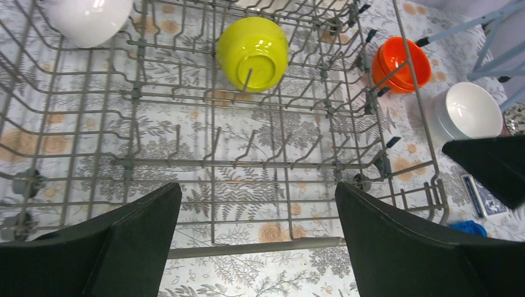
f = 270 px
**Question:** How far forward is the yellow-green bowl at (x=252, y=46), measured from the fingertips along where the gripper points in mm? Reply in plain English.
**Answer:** I'd say 260 millimeters.

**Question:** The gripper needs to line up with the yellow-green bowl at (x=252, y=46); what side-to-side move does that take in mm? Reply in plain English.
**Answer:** It comes to 14 millimeters left.

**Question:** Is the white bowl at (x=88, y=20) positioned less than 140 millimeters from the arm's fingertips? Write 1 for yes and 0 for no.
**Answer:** 0

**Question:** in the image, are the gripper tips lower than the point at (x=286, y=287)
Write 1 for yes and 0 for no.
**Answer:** 0.

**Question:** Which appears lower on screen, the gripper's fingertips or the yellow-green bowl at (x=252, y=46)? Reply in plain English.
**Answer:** In the frame, the gripper's fingertips appear lower than the yellow-green bowl at (x=252, y=46).

